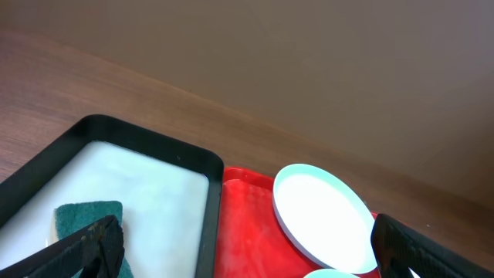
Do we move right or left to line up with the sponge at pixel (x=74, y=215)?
Should be left.
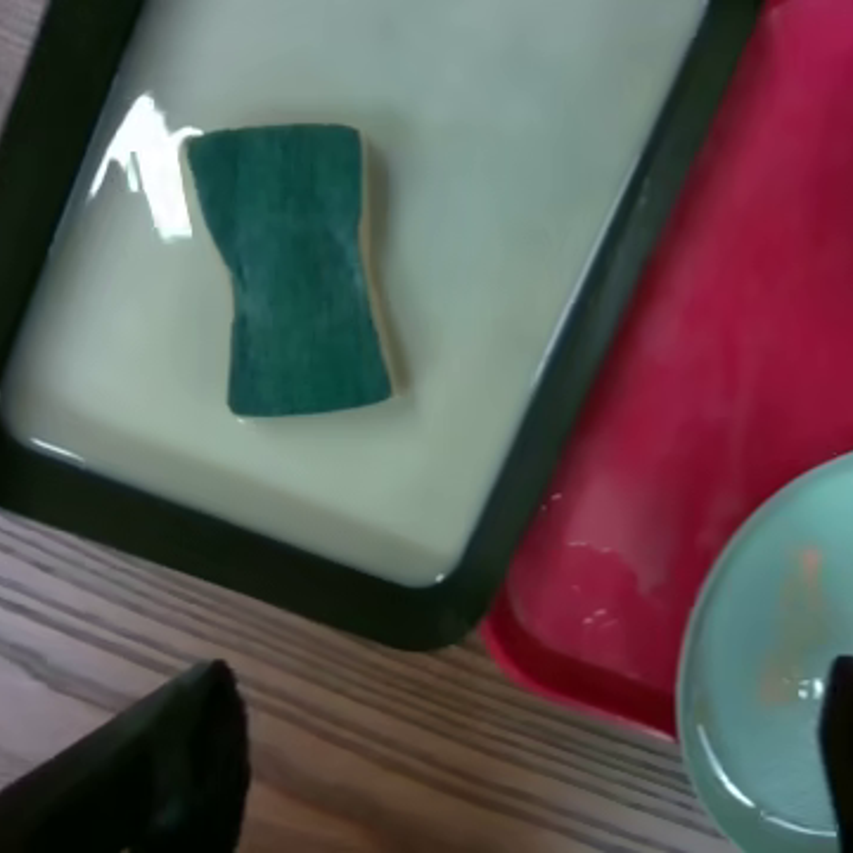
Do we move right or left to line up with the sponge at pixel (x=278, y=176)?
Should be left.
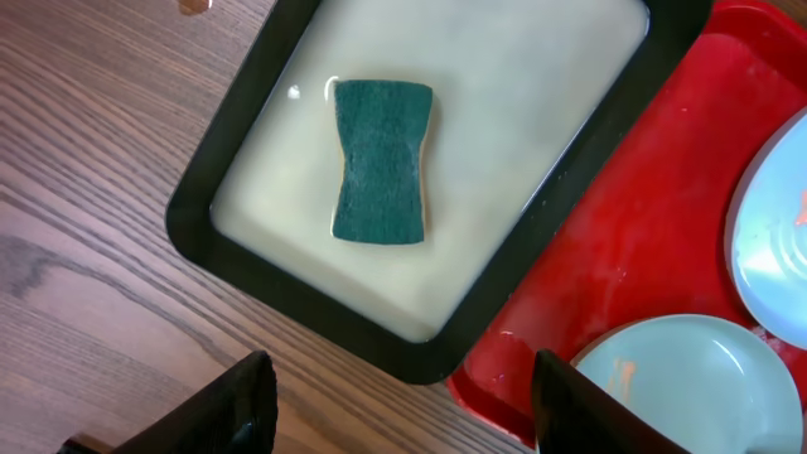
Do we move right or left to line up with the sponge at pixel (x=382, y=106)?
Should be left.
